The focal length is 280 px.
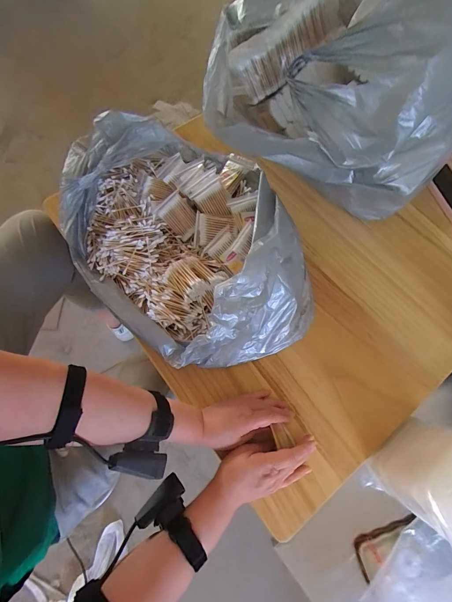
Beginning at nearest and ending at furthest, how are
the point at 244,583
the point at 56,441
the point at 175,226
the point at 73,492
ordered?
the point at 56,441 → the point at 73,492 → the point at 175,226 → the point at 244,583

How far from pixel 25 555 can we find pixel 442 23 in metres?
0.89

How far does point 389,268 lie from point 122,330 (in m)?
0.81

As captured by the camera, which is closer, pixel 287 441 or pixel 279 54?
pixel 287 441

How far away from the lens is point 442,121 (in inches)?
18.12

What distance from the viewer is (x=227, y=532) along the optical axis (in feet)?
2.68

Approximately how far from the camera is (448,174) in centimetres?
57.3

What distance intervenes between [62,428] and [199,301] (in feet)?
0.85

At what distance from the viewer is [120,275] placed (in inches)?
20.98

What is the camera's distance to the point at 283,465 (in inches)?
16.02

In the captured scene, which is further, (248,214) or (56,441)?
(248,214)

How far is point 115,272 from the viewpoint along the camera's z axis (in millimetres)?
534

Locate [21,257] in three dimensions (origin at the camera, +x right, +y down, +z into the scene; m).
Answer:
(-0.446, -0.095, 0.620)

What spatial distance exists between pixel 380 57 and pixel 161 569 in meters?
0.76

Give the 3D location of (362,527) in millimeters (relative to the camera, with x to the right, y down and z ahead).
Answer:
(231, 385, 483)

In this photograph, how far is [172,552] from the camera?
0.35 m

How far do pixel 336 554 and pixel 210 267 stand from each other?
20.66 inches

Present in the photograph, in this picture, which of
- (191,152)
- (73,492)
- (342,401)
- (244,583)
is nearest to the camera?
(73,492)

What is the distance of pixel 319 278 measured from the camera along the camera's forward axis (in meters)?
0.55

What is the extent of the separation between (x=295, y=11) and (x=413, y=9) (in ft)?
0.63

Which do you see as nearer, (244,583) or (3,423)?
(3,423)

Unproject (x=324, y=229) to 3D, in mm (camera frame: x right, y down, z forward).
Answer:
(206, -148, 594)

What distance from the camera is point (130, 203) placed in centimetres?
58.0
